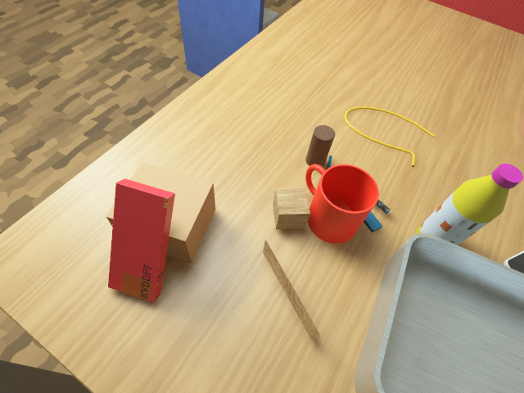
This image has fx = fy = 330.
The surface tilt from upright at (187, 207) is 90 degrees.
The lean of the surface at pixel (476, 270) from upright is 0 degrees.
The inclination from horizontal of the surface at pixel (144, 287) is 53 degrees.
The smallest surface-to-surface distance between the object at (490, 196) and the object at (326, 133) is 20.1 cm.
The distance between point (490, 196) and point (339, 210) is 19.2 cm.
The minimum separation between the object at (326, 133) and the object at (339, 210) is 5.3 cm.
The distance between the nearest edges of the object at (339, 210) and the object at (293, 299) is 8.3 cm.
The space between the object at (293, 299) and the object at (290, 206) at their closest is 3.9 cm.
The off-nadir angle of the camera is 33 degrees.
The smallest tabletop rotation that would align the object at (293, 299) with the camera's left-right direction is 62 degrees.
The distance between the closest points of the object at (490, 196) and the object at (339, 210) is 10.2 cm.
